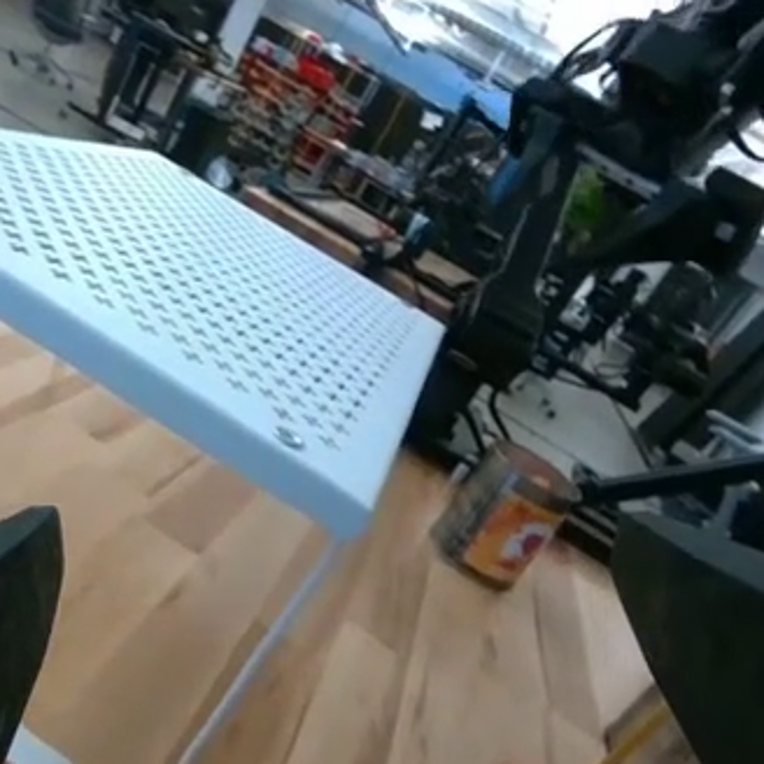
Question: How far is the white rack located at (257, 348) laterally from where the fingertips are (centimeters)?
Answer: Close to 1.5cm left.

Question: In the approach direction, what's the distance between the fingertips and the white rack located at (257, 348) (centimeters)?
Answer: Estimated 14.7cm.

